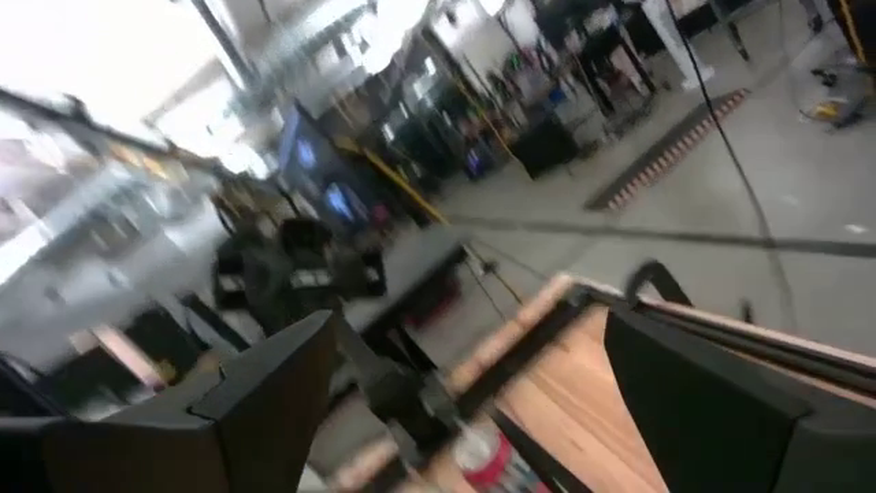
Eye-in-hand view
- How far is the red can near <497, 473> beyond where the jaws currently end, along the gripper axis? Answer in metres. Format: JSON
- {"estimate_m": 0.242}
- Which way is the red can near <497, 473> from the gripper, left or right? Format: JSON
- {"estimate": "right"}
